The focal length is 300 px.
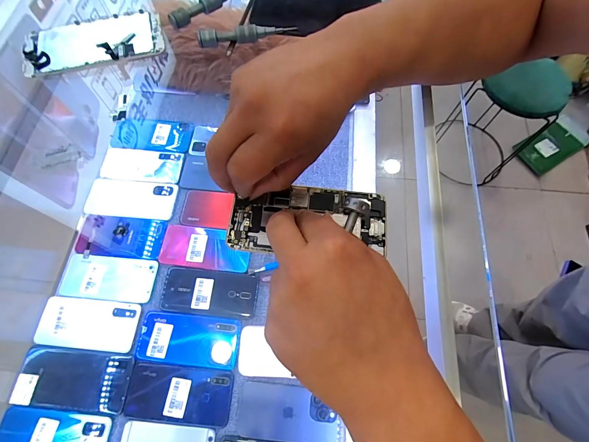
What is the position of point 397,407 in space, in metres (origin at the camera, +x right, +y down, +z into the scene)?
(0.053, 0.095, 0.153)

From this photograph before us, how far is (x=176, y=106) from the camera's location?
0.66 m

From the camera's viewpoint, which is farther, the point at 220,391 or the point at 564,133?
the point at 564,133

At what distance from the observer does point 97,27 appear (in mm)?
361

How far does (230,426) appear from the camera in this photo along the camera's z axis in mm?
437

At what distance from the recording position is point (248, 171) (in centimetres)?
21.3

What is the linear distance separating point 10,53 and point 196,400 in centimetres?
155.2

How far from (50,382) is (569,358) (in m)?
0.93

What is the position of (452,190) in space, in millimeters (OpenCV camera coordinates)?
(680, -132, 1282)

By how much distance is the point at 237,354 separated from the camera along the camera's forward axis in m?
0.47

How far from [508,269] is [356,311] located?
1.31 m

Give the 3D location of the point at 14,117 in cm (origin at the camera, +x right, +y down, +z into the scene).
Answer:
(-117.3, -43.3, 124.8)

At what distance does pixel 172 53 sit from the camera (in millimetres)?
570

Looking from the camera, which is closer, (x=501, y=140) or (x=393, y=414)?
(x=393, y=414)

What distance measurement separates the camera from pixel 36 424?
0.44 meters

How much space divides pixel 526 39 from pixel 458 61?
2.85 inches

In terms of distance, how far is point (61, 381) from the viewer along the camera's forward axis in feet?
1.51

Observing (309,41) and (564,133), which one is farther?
(564,133)

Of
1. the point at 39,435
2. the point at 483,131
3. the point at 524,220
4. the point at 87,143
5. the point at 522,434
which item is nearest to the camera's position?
the point at 39,435

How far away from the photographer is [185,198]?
0.57m

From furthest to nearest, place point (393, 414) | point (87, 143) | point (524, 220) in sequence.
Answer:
1. point (87, 143)
2. point (524, 220)
3. point (393, 414)

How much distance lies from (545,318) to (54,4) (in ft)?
7.29

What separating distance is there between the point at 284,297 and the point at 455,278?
1.19 meters
